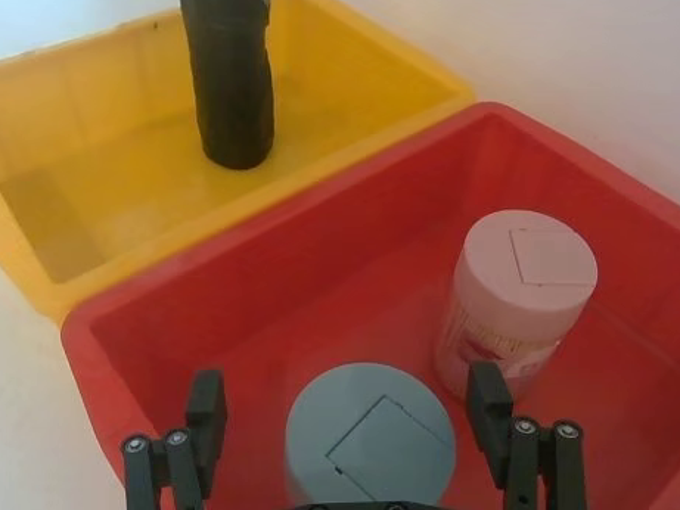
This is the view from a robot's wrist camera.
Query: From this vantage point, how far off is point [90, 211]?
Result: ~32.8 cm
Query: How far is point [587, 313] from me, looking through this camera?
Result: ~30.3 cm
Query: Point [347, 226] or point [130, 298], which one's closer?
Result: point [130, 298]
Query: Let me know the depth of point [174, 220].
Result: ~32.7 cm
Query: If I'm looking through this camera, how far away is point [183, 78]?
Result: ~37.7 cm
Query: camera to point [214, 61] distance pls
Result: ~30.4 cm
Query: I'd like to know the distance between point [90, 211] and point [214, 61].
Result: ~11.2 cm
